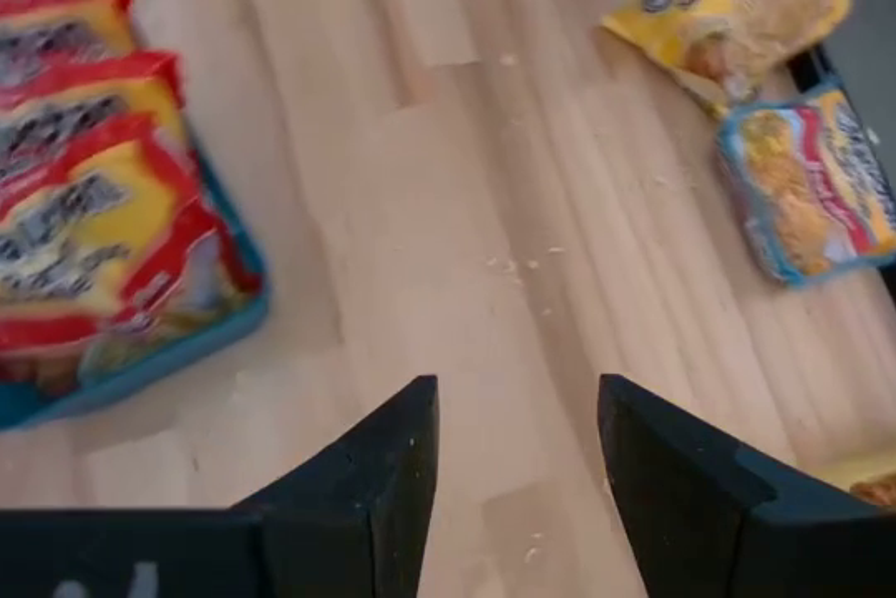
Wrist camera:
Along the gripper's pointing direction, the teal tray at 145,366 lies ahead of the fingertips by 0.101 metres.
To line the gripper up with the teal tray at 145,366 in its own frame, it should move 0.146 metres left and 0.047 metres down.
